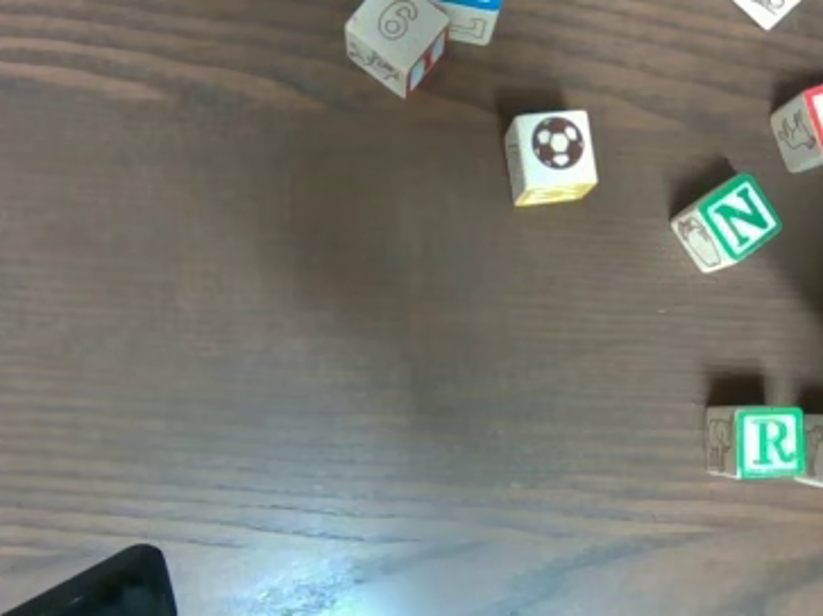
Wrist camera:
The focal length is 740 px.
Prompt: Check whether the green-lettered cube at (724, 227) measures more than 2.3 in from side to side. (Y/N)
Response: N.

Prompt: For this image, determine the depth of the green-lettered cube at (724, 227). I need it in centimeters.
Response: 30.5

